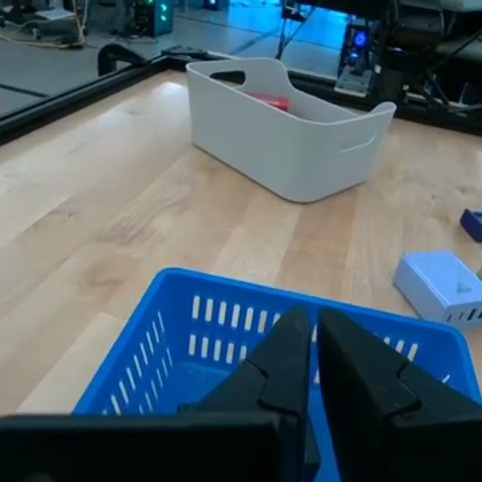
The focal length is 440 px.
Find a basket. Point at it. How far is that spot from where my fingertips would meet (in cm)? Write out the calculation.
Where the fingertips would meet: pixel (311, 321), depth ≈ 11.0 cm
Basket: pixel (304, 149), depth ≈ 37.4 cm
Ahead = object depth − fingertip depth = 37.4 − 11.0 = 26.4 cm
Right of the fingertips ≈ 1.9 cm
Down from the fingertips ≈ -10.2 cm
Straight-line distance = √(ahead² + right² + down²) = √(26.4² + 1.9² + (-10.2)²) = 28.4 cm
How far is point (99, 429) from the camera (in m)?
0.035
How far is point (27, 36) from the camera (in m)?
3.965
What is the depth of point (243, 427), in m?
0.035
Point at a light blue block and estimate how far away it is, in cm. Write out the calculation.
Location: (447, 295)
Edge pixels: (406, 253), (479, 326)
Apparent size = √((479 − 406)² + (326 − 253)²) = 103 px
True size ≈ 7.1 cm
Depth = focal length × true size ÷ apparent size = 440 × 7.1 ÷ 103 = 30.3 cm
